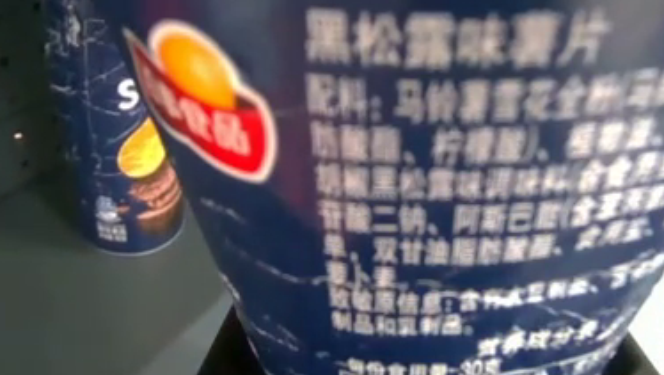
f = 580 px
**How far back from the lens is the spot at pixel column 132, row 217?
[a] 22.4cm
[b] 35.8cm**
[b] 35.8cm

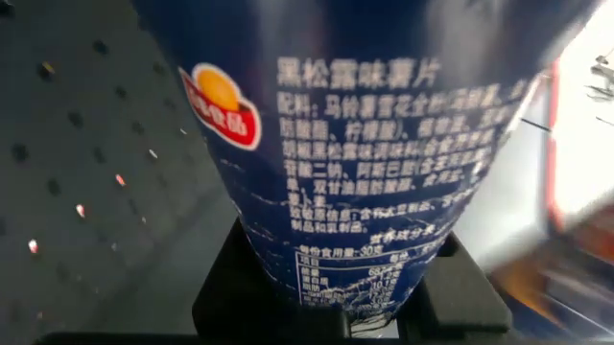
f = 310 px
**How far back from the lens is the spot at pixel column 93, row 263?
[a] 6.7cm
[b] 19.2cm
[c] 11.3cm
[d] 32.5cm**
[b] 19.2cm

